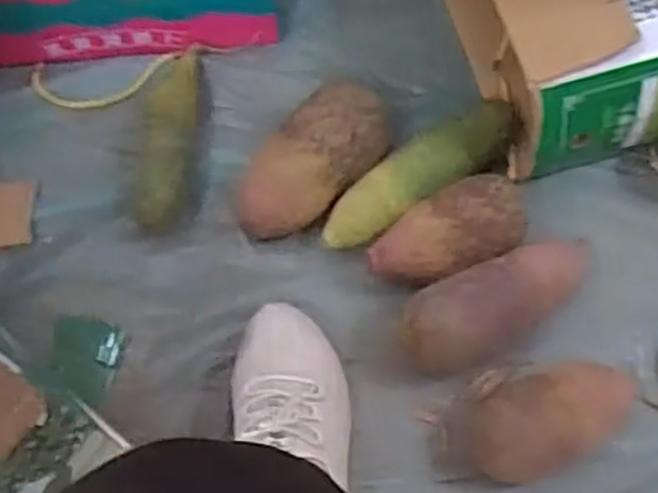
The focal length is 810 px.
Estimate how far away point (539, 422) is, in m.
0.599
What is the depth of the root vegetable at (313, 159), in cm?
72.5
